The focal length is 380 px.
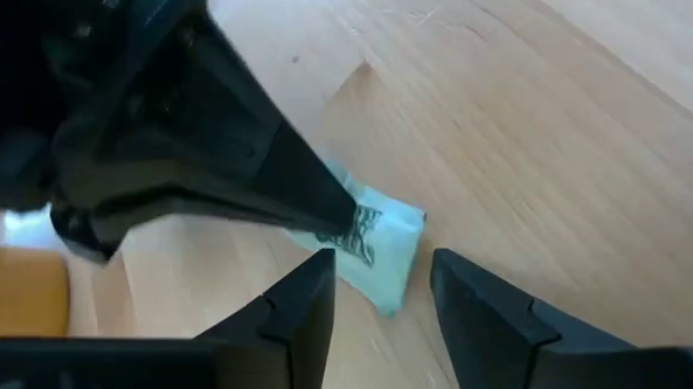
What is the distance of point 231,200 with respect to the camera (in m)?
0.113

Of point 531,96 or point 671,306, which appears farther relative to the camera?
point 531,96

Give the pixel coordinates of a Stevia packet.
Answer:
(375, 252)

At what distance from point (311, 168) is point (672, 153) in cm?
8.7

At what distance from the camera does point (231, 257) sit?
15.7 centimetres

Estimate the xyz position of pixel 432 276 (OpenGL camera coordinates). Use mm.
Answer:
(24, -23, -107)

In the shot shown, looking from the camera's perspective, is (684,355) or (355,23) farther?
(355,23)

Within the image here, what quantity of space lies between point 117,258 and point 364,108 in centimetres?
18.0

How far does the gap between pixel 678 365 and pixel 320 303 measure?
0.188ft

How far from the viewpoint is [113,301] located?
8.43 inches

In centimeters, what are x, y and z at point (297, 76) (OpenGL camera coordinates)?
(-1.9, 4.6, -14.8)

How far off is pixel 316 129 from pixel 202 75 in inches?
1.87

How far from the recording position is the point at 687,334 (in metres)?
0.074

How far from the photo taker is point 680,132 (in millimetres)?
79

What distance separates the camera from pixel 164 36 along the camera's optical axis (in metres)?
0.089

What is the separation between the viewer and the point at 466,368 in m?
0.083

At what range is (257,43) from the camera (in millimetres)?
166

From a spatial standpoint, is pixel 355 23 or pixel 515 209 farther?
pixel 355 23
